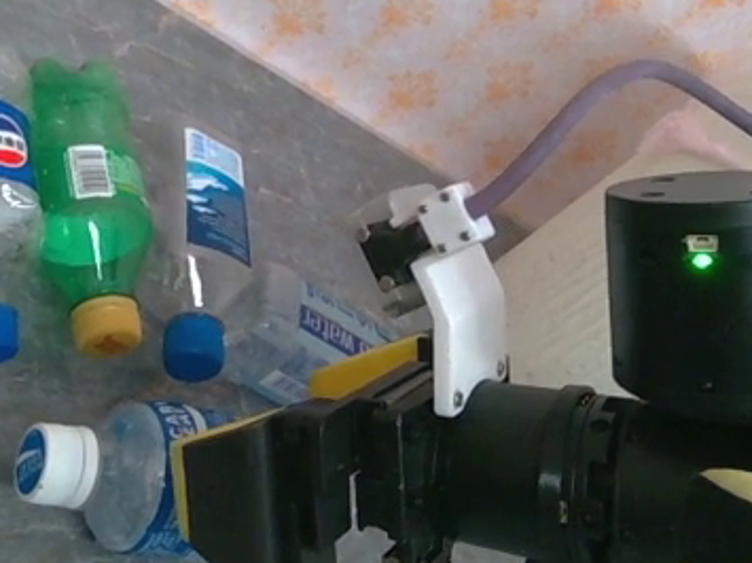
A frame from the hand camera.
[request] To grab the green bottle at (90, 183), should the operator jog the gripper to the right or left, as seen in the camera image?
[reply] left
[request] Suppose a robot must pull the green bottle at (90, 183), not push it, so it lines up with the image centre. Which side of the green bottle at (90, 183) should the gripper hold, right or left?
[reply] right
